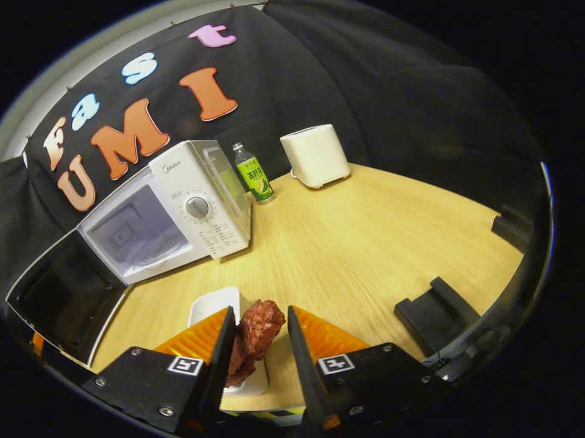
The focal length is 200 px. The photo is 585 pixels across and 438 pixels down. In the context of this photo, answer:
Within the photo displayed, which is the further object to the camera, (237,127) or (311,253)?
(237,127)

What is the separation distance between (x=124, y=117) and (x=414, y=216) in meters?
1.067

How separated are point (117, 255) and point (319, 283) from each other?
1.834 ft

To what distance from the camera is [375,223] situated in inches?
12.46

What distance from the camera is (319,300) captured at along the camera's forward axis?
0.218m

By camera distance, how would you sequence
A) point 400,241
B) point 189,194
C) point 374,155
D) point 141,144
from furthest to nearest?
point 374,155, point 141,144, point 189,194, point 400,241

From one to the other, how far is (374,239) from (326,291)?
121 millimetres

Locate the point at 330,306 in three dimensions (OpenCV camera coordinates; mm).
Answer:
(49, 117, 204)

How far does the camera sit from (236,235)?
34.9 cm

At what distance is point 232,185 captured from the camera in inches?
17.61

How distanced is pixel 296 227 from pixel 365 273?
0.661ft

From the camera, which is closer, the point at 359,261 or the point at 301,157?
the point at 359,261

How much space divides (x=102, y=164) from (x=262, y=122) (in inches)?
31.06

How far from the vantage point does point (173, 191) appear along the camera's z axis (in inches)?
11.11

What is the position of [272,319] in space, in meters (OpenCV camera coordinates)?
(-0.012, 0.085, 0.124)

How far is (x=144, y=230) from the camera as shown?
53.7cm

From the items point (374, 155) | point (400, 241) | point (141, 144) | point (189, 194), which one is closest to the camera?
point (400, 241)

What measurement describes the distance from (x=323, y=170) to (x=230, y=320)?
0.453 metres

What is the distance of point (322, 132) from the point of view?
432mm

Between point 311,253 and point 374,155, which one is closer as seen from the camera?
point 311,253

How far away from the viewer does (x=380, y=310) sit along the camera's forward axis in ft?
0.565

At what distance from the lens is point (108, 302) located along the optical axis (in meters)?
0.276

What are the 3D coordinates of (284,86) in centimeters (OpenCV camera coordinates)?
(0.1, -63.6, 62.6)
